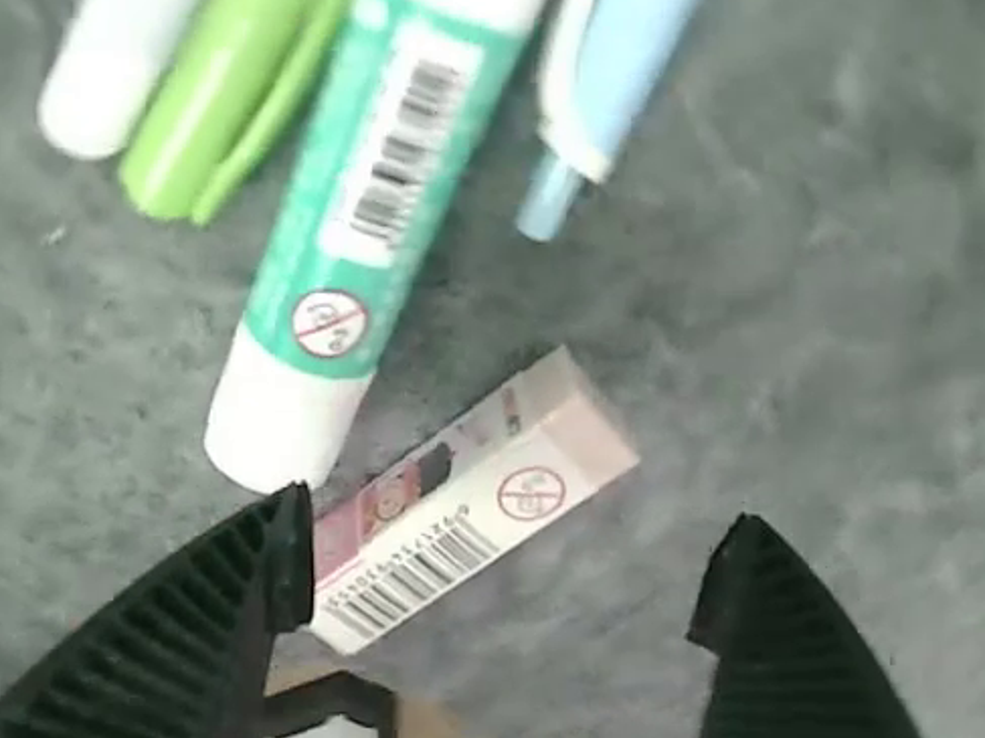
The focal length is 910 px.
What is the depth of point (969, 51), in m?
0.112
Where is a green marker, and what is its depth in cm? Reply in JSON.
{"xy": [231, 71], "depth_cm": 10.7}
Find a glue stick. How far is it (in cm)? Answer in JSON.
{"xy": [385, 174], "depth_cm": 10.6}
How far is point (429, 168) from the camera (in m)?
0.105
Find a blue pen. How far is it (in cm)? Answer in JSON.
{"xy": [625, 33], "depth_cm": 10.3}
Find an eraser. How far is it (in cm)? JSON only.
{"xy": [474, 496], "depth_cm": 13.2}
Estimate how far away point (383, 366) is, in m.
0.138
